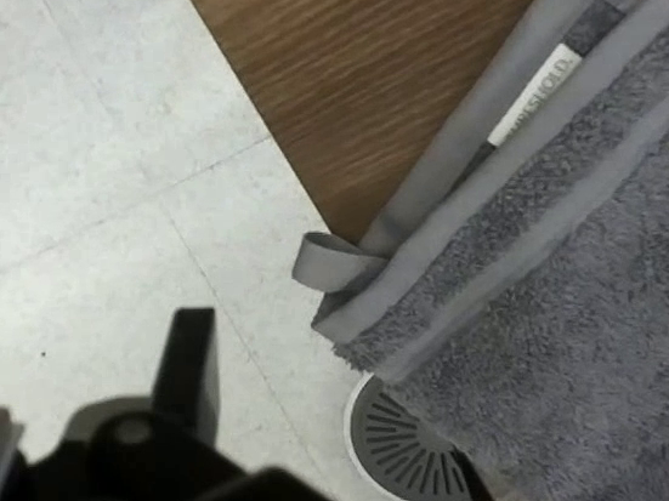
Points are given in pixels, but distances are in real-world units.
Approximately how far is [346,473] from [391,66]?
84.9cm

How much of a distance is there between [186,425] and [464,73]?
7.77 inches

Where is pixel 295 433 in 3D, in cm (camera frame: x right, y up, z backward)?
(-4.7, -21.9, -106.1)

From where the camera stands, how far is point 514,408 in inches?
11.71

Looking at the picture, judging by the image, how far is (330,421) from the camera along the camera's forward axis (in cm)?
105.2

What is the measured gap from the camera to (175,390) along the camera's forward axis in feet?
0.413

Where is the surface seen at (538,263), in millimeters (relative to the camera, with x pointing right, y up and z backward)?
(65, -4, -285)

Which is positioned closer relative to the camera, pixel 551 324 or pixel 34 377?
pixel 551 324

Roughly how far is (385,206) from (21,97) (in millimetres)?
778

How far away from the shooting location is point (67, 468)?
0.370 ft

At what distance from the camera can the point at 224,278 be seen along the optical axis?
3.300 feet

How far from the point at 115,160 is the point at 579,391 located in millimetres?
770

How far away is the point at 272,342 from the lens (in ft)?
3.364

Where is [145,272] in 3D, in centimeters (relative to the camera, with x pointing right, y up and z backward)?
(-21.7, -2.5, -101.4)

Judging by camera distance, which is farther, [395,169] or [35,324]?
[35,324]

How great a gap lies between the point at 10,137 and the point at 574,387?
84.1 centimetres

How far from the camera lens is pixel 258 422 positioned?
106.1 centimetres

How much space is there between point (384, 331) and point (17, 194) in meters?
0.812

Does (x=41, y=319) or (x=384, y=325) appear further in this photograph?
(x=41, y=319)

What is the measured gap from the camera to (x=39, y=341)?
1058mm

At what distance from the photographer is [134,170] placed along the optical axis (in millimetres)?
979
